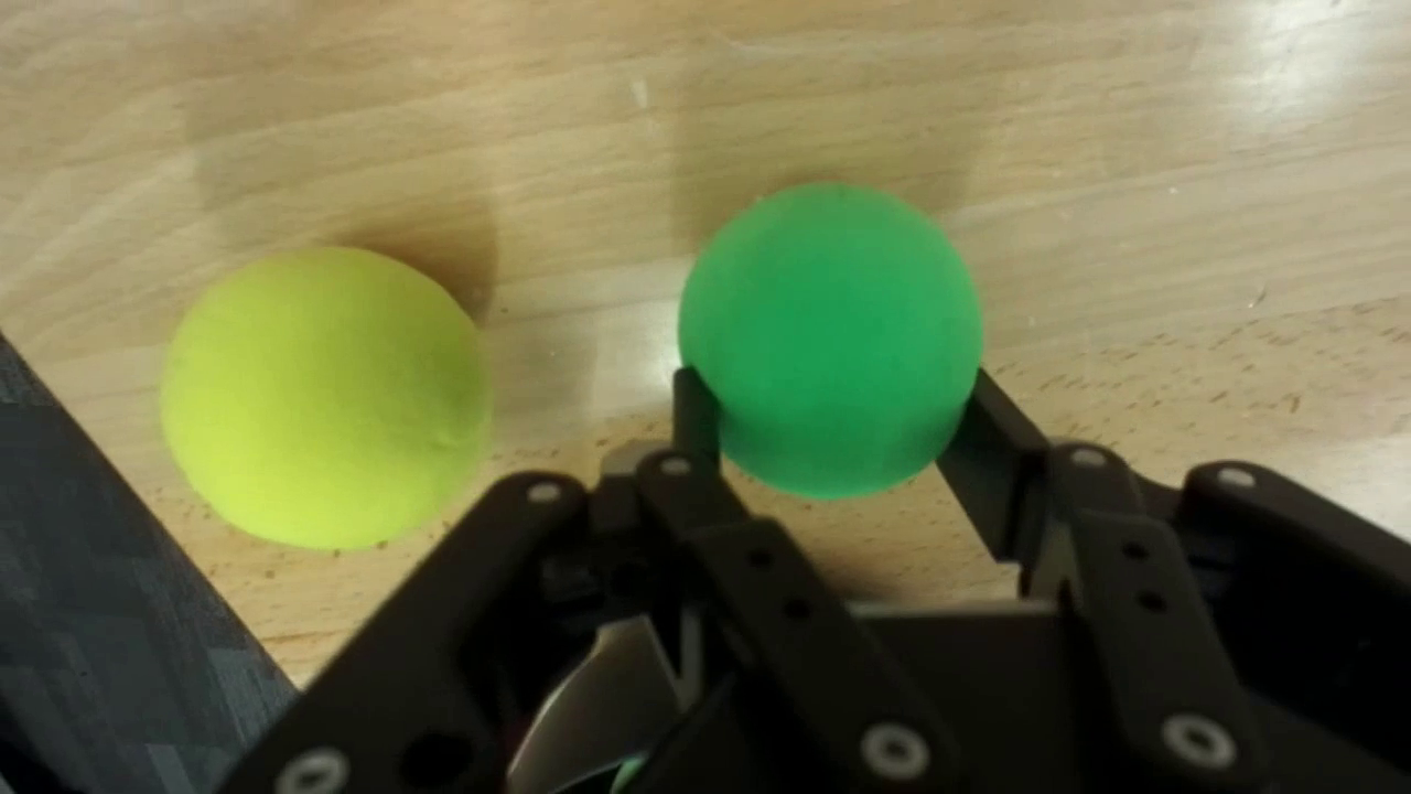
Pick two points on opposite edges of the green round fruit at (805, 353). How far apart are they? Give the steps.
Physical size ≈ 5.0 cm
Opposite edges: (715, 396), (970, 275)
Size in the image = √((970 − 715)² + (396 − 275)²) = 282 px
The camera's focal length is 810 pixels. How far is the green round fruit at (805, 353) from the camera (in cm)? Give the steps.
Distance = focal length × physical size ÷ size in the image = 810 × 5.0 ÷ 282 = 14.4 cm
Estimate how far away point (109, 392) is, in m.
0.201
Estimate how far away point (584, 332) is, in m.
0.192
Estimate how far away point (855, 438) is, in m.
0.140
